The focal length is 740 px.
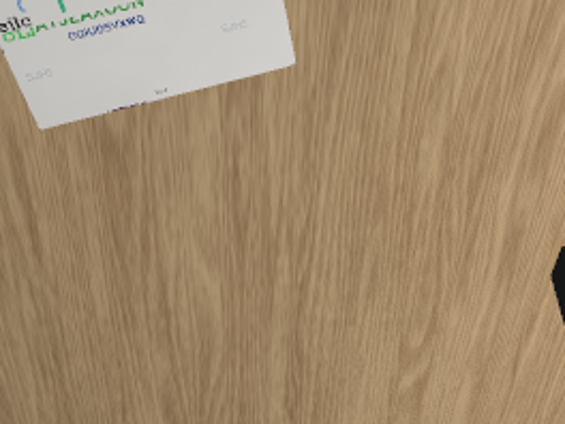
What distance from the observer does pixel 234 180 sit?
41.7 centimetres

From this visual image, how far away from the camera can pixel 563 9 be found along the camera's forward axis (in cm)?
38.3

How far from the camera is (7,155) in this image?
37.9cm

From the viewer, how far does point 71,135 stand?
37.8cm
